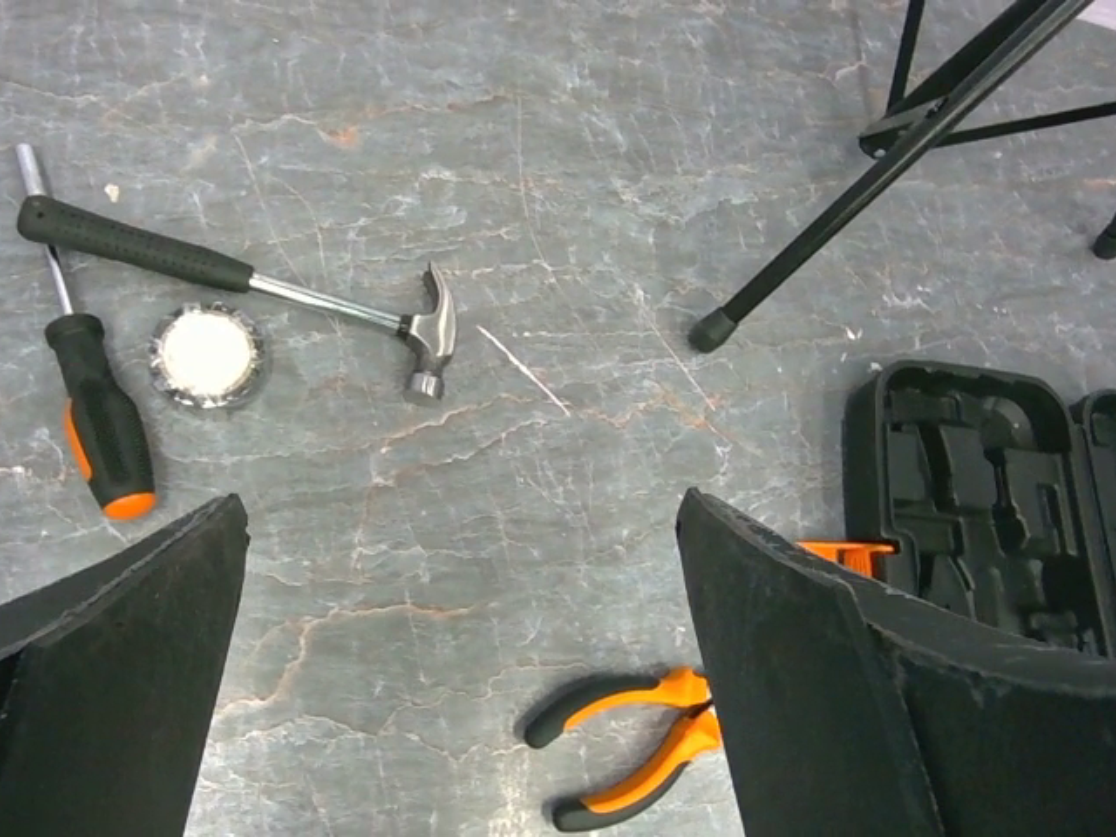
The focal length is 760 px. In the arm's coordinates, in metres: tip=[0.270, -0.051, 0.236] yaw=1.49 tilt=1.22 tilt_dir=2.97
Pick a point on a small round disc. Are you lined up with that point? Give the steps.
Small round disc: at (208, 347)
Where the gripper would land, going straight down: (360, 611)
Error right in the picture ~ -0.078 m
Error up in the picture ~ 0.117 m
Picture right, in the arm's axes = (cos(yaw), sin(yaw)) = (cos(1.49), sin(1.49)) = (0.081, 0.997)
Picture up, in the arm's axes = (-sin(yaw), cos(yaw)) = (-0.997, 0.081)
Move = error right * picture right + error up * picture up = -0.078 * (0.081, 0.997) + 0.117 * (-0.997, 0.081) = (-0.123, -0.068) m
New position = tip + move = (0.270, -0.051) + (-0.123, -0.068) = (0.147, -0.119) m
Length of the move = sqrt((-0.123)**2 + (-0.068)**2) = 0.141 m
Lined up (within 0.02 m)? 0.141 >= 0.02, so no
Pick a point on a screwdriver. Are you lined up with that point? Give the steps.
Screwdriver: at (105, 426)
Where the gripper would land, going straight down: (360, 611)
Error right in the picture ~ -0.115 m
Error up in the picture ~ 0.073 m
Picture right, in the arm's axes = (cos(yaw), sin(yaw)) = (cos(1.49), sin(1.49)) = (0.081, 0.997)
Picture up, in the arm's axes = (-sin(yaw), cos(yaw)) = (-0.997, 0.081)
Move = error right * picture right + error up * picture up = -0.115 * (0.081, 0.997) + 0.073 * (-0.997, 0.081) = (-0.082, -0.109) m
New position = tip + move = (0.270, -0.051) + (-0.082, -0.109) = (0.188, -0.160) m
Length of the move = sqrt((-0.082)**2 + (-0.109)**2) = 0.136 m
Lined up (within 0.02 m)? 0.136 >= 0.02, so no
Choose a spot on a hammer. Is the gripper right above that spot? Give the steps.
Hammer: at (58, 225)
Where the gripper would land, going straight down: (360, 611)
Error right in the picture ~ -0.149 m
Error up in the picture ~ 0.170 m
Picture right, in the arm's axes = (cos(yaw), sin(yaw)) = (cos(1.49), sin(1.49)) = (0.081, 0.997)
Picture up, in the arm's axes = (-sin(yaw), cos(yaw)) = (-0.997, 0.081)
Move = error right * picture right + error up * picture up = -0.149 * (0.081, 0.997) + 0.170 * (-0.997, 0.081) = (-0.182, -0.135) m
New position = tip + move = (0.270, -0.051) + (-0.182, -0.135) = (0.088, -0.186) m
Length of the move = sqrt((-0.182)**2 + (-0.135)**2) = 0.227 m
Lined up (within 0.02 m)? 0.227 >= 0.02, so no
